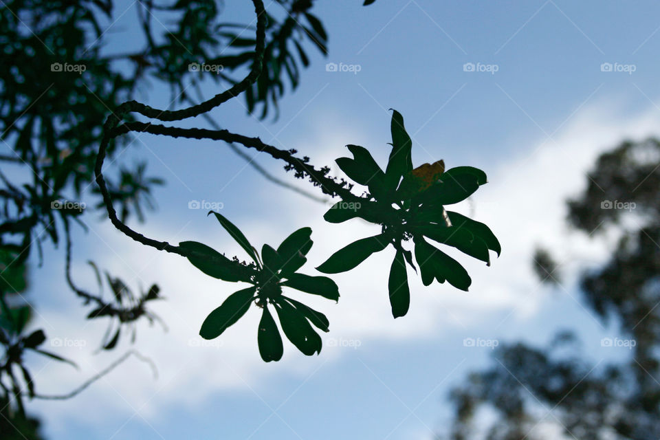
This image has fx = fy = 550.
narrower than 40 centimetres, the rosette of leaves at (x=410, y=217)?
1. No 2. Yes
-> 2. Yes
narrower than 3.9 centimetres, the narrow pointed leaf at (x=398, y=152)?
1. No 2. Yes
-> 2. Yes
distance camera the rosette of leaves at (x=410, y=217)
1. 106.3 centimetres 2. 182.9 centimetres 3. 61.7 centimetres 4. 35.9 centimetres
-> 3. 61.7 centimetres
